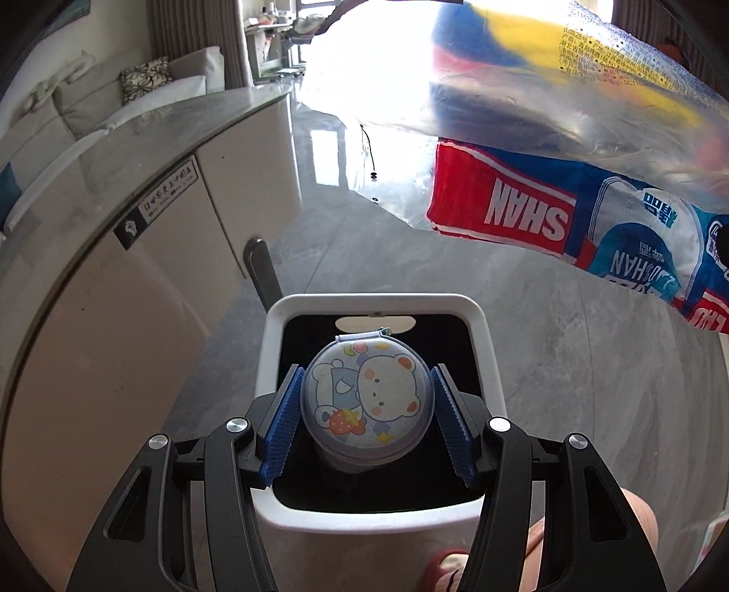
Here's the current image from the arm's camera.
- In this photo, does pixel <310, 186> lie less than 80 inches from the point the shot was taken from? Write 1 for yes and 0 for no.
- 1
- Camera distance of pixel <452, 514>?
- Close to 6.1 inches.
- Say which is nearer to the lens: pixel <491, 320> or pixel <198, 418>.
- Pixel <198, 418> is closest.
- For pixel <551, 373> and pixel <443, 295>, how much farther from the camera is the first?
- It's 9.7 inches deeper.
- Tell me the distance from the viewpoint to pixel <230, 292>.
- Depth: 14.9 inches.
